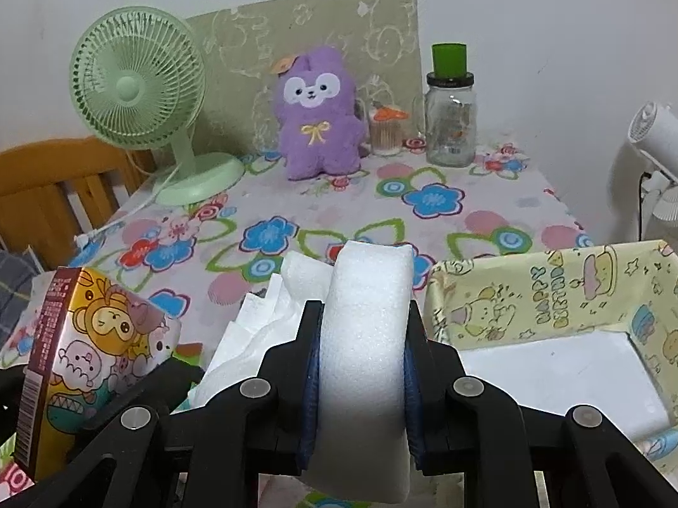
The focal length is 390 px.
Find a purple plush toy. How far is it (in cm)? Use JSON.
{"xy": [322, 133], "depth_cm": 58.1}
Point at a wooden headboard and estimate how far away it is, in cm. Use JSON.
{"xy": [26, 182], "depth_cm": 72.0}
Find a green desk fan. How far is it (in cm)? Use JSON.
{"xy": [135, 65], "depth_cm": 43.0}
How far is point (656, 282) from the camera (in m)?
0.237
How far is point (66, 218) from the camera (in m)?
0.779
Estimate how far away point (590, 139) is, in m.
0.710
